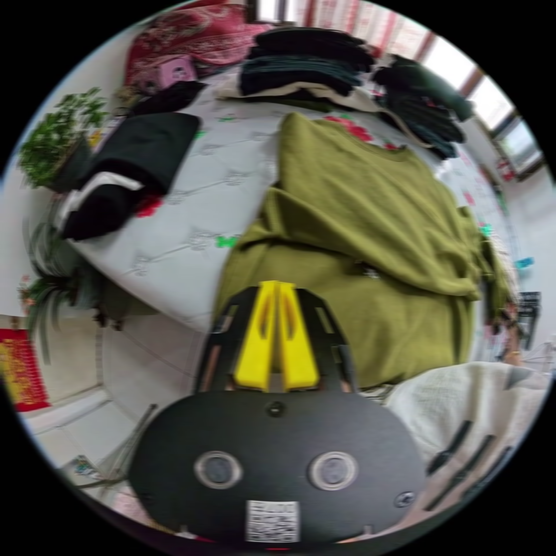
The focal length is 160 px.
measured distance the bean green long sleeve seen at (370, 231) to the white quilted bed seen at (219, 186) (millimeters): 315
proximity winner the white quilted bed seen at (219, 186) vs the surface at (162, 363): white quilted bed seen at (219, 186)
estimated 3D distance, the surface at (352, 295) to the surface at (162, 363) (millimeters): 1532
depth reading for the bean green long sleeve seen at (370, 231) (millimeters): 262
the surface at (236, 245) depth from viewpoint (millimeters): 243
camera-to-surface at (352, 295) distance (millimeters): 256
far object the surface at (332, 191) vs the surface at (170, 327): surface at (170, 327)
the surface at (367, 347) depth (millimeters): 249
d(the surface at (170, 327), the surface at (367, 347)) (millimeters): 1398
